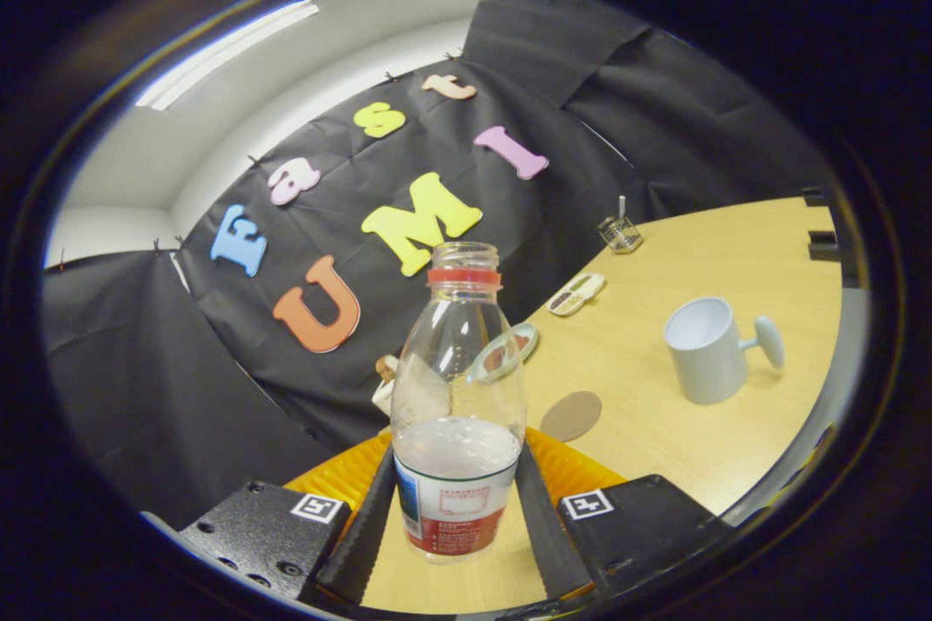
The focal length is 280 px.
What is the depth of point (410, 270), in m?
0.89
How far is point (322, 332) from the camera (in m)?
0.90
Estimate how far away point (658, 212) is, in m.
0.86
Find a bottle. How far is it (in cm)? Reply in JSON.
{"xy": [457, 402], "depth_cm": 9.7}
